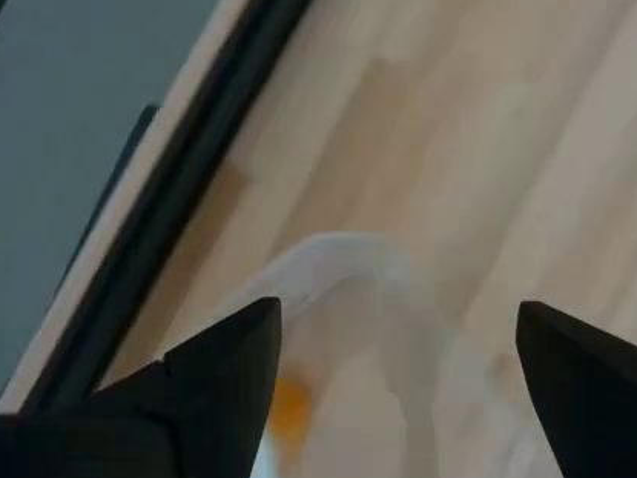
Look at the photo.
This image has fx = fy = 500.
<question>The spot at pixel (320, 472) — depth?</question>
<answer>22.2 cm</answer>
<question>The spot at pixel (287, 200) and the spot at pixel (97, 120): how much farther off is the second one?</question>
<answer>62.0 cm</answer>
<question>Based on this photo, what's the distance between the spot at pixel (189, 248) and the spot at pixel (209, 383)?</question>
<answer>17.2 cm</answer>
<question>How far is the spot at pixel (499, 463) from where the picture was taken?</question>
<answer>20.8 cm</answer>
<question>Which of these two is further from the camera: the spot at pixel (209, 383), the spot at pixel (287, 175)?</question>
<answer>the spot at pixel (287, 175)</answer>
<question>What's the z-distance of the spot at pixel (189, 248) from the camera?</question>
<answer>23.6 cm</answer>
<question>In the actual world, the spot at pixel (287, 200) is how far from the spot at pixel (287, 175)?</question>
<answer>1.1 cm</answer>
